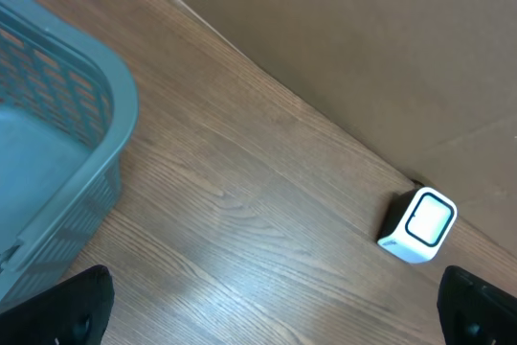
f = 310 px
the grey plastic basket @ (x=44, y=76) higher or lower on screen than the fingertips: higher
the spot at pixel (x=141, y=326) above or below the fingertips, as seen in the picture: below
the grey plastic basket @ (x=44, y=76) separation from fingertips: 346 millimeters
